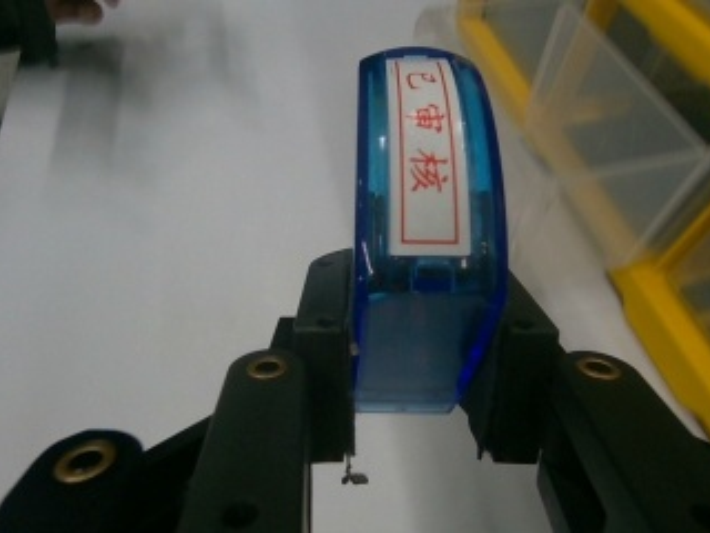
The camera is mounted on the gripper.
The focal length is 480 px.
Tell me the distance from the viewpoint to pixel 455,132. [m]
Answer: 0.076m.
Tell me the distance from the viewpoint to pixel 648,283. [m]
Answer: 0.232m.
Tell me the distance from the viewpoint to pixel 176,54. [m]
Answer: 0.377m.
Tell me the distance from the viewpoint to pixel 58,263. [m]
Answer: 0.266m.
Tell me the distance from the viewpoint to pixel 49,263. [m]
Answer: 0.266m.
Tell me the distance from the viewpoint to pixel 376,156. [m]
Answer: 0.074m.
